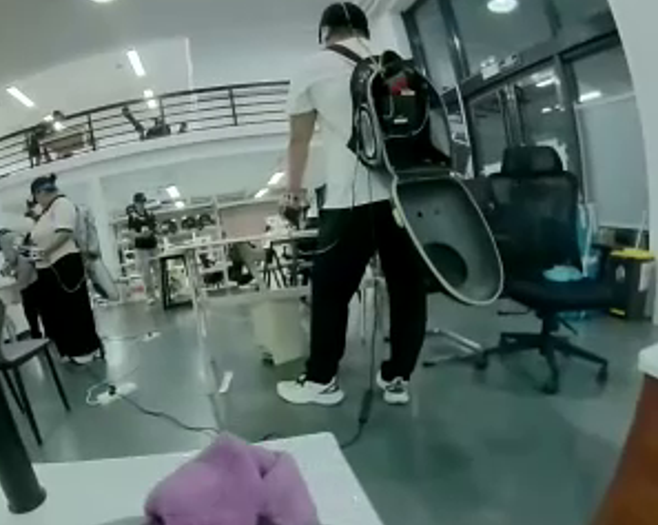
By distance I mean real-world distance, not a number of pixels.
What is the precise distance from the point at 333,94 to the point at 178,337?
1.989 m

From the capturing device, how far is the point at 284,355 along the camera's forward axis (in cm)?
175.8

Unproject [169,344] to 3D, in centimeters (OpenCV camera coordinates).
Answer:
(-114.0, 57.2, 218.3)

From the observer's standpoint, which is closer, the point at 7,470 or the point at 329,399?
the point at 7,470

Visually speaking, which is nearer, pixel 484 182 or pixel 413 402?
pixel 413 402

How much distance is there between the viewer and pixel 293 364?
1734mm

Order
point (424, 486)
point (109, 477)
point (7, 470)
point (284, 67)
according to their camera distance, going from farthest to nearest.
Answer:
point (284, 67) → point (424, 486) → point (109, 477) → point (7, 470)

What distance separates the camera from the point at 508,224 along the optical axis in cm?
176.2

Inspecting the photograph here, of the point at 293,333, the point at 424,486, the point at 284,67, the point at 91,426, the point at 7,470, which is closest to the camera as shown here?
the point at 7,470

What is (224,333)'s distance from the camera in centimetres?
239.3

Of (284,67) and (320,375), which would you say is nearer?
(320,375)

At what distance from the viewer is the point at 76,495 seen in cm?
20.9

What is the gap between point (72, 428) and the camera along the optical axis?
39.29 inches

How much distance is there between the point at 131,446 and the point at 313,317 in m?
0.863

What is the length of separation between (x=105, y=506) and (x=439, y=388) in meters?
1.459

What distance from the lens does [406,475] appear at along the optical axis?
892 millimetres

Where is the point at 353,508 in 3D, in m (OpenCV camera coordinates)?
(0.034, 0.204, 0.244)

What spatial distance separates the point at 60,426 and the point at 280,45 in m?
6.190

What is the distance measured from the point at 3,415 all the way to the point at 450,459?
1148 millimetres

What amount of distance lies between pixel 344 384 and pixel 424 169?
938 mm

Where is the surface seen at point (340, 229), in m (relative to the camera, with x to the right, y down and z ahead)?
(0.040, -0.117, 1.235)

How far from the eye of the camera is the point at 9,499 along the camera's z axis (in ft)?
0.547

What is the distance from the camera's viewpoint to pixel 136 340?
2307mm
